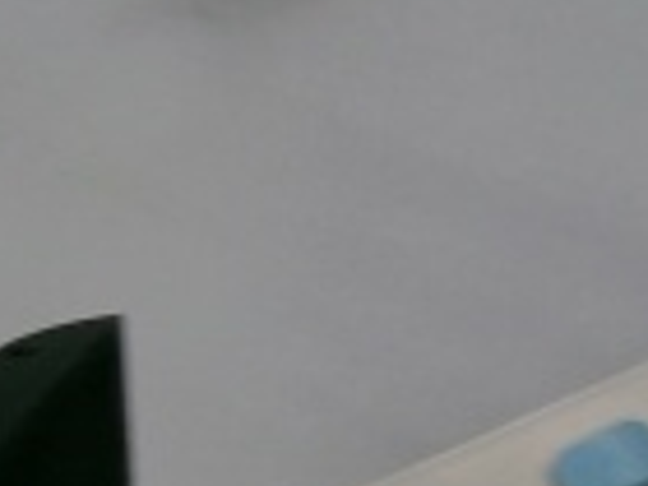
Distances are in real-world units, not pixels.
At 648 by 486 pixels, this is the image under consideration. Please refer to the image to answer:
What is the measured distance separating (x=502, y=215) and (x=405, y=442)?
0.057 metres

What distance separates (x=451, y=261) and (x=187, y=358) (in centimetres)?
6.4

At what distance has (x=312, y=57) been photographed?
0.904 feet

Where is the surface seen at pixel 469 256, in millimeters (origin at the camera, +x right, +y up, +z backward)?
(33, -3, -222)

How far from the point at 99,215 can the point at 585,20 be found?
0.134 meters

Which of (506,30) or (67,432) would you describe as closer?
(67,432)

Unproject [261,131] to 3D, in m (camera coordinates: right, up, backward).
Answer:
(-0.016, 0.029, -0.266)

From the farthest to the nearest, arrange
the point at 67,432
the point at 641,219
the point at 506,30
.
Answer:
the point at 506,30
the point at 641,219
the point at 67,432

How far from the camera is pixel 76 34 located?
31.7cm

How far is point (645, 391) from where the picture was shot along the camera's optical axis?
0.161 meters

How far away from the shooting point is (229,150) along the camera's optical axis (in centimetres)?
26.6

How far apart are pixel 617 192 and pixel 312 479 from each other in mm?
91

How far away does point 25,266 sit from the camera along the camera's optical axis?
0.267 metres

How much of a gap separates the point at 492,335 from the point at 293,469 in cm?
5.0

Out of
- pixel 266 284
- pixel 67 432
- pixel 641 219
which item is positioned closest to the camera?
pixel 67 432

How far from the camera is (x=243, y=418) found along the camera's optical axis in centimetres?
21.8

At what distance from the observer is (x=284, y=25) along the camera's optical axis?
0.287 m

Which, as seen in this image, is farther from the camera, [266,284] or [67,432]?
[266,284]

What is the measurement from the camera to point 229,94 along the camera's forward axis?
27.8 cm

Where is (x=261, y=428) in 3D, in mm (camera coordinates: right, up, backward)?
(-13, -40, -215)

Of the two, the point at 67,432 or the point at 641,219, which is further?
the point at 641,219

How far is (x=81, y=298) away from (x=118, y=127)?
0.056 meters

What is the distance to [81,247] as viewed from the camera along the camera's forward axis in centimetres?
26.4
